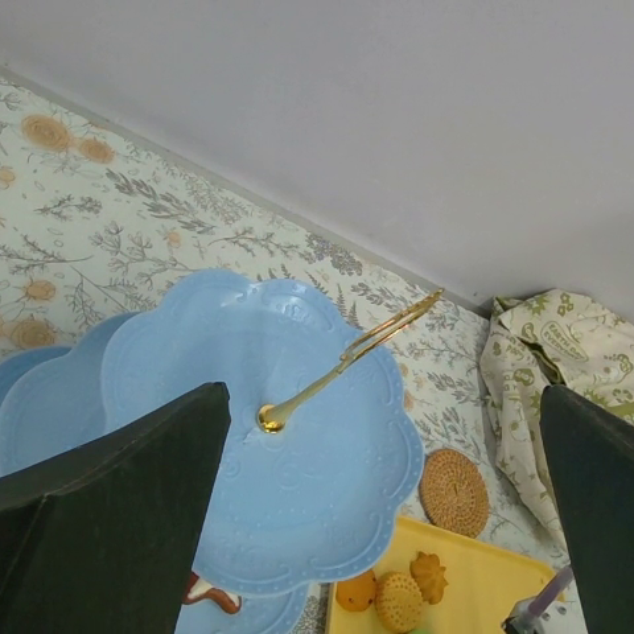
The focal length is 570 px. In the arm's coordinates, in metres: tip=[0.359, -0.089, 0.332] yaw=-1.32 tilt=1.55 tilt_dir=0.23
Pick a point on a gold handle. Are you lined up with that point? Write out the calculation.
Gold handle: at (272, 412)
Where the gripper would land, going straight down: (61, 605)
Offset right in the image: about 0.023 m
Offset up in the image: about 0.053 m
Image right, in the arm's axes = (cos(yaw), sin(yaw)) = (cos(-1.32), sin(-1.32)) = (0.248, -0.969)
Image up, in the arm's axes = (-sin(yaw), cos(yaw)) = (0.969, 0.248)
Move = offset right * image right + offset up * image up = 0.023 * (0.248, -0.969) + 0.053 * (0.969, 0.248) = (0.057, -0.009) m
New position = tip + move = (0.359, -0.089) + (0.057, -0.009) = (0.416, -0.098) m
Distance to move = sqrt(0.057^2 + (-0.009)^2) = 0.058 m
Lined up (within 0.02 m)? 0.058 >= 0.02, so no
